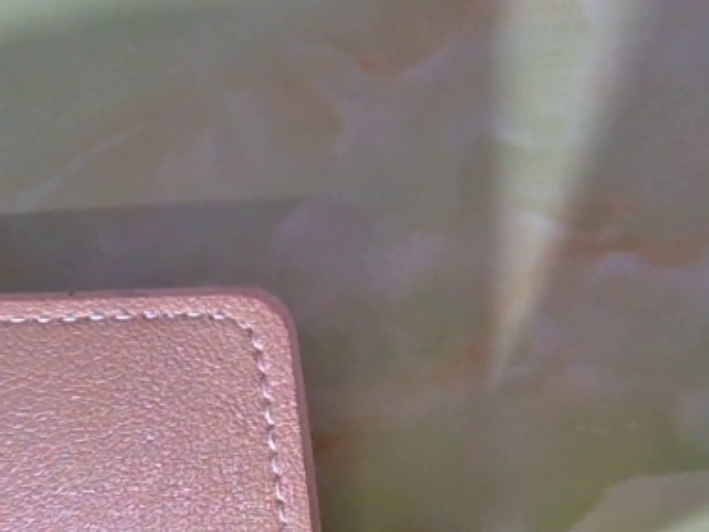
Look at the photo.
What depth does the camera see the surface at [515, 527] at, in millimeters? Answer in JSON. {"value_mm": 90}
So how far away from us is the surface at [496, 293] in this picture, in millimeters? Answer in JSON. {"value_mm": 84}
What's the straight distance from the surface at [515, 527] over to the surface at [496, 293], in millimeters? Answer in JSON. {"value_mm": 31}
